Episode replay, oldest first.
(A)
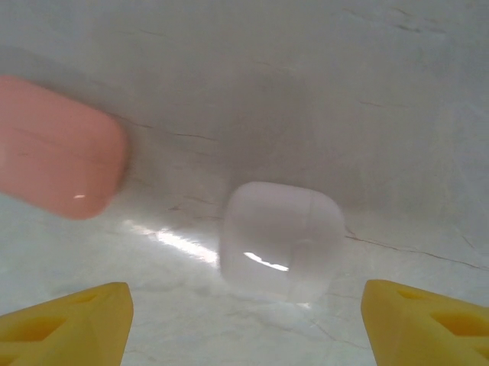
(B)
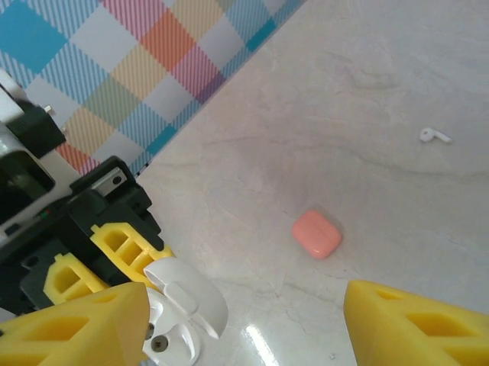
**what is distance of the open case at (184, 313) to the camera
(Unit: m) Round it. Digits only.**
0.13

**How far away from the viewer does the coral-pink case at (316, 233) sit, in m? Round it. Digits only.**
0.36

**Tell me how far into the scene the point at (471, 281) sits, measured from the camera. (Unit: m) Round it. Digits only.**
0.28

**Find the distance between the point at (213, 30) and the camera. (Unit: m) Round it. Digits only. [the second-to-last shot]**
0.11

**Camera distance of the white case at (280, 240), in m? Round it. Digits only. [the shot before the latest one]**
0.13

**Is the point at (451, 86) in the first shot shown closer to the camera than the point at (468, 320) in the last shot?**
Nope

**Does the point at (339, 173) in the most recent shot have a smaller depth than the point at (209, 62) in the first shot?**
Nope

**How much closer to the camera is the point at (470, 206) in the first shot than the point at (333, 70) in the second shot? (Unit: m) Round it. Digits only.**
0.38

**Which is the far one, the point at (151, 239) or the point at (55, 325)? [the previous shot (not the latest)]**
point at (151, 239)

